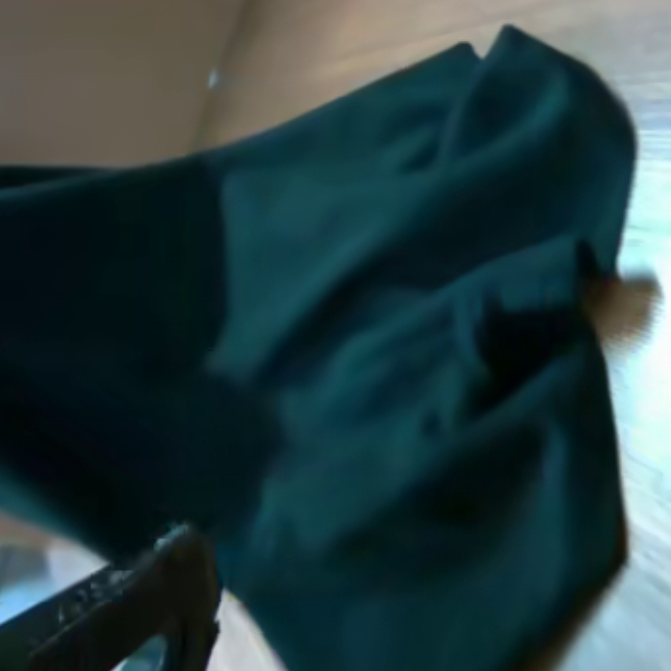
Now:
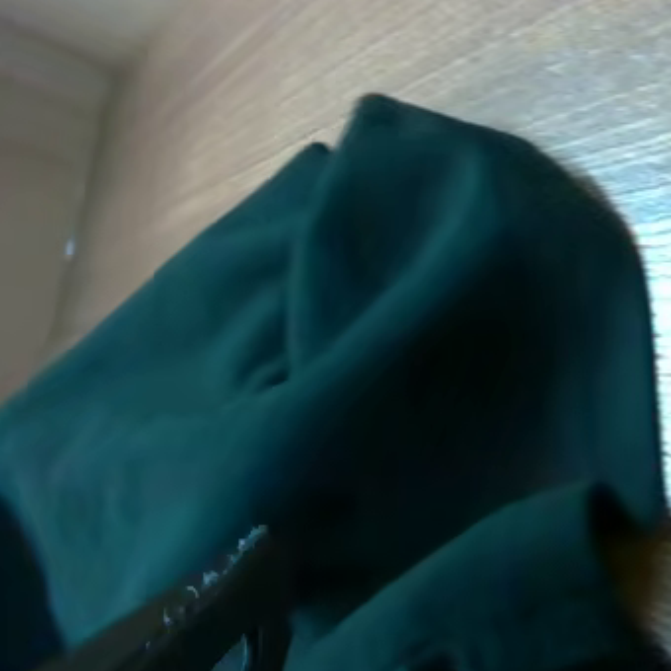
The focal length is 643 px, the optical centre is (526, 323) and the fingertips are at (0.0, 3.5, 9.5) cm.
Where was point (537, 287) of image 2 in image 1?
[577, 151]
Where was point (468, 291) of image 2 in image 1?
[540, 146]
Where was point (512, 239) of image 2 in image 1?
[569, 123]
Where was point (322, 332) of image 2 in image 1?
[458, 155]
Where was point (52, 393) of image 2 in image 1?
[264, 155]
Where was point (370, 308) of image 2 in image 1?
[486, 147]
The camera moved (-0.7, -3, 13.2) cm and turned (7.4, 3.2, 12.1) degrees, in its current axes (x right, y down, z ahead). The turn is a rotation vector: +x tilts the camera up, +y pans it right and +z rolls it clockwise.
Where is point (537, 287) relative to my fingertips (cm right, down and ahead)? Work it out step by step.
Match in image 1: (577, 151)
Lens distortion: small
Without the rotation = (577, 151) rotated by (-7.4, -3.2, -12.1) degrees = (513, 234)
Disparity in y = 234 - 287 = -53 px
Pixels from centre = 234 - 323 = -89 px
Depth = (focal length * move down - pixels from centre * move ahead) / disparity = (643 * (-3) - (-89) * 13.2) / (-53) = (-1929 - (-1174.8)) / (-53) = -754.2 / (-53) = 14.2 cm
Right of the camera = (x - centre x) * depth / focal length = (537 - 526) * 14.2 / 643 = 0.2 cm
Down from the camera = (y - centre y) * depth / focal length = (287 - 323) * 14.2 / 643 = -0.8 cm
From the fingertips = (right, down, depth) - fingertips = (0.2, -0.8, 14.2) - (0.0, 3.5, 9.5) = (0.2, -4.3, 4.7) cm
Between the fingers? no
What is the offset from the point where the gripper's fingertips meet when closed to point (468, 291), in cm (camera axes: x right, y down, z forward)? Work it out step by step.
Match in image 1: (540, 146)
Lens distortion: small
Without the rotation = (540, 146) rotated by (-7.4, -3.2, -12.1) degrees = (476, 237)
Disparity in y = 237 - 291 = -54 px
Pixels from centre = 237 - 323 = -86 px
Depth = (focal length * move down - pixels from centre * move ahead) / disparity = (643 * (-3) - (-86) * 13.2) / (-54) = (-1929 - (-1135.2)) / (-54) = -793.8 / (-54) = 14.7 cm
Right of the camera = (x - centre x) * depth / focal length = (468 - 526) * 14.7 / 643 = -1.3 cm
Down from the camera = (y - centre y) * depth / focal length = (291 - 323) * 14.7 / 643 = -0.7 cm
From the fingertips = (right, down, depth) - fingertips = (-1.3, -0.7, 14.7) - (0.0, 3.5, 9.5) = (-1.3, -4.2, 5.2) cm
Between the fingers? no
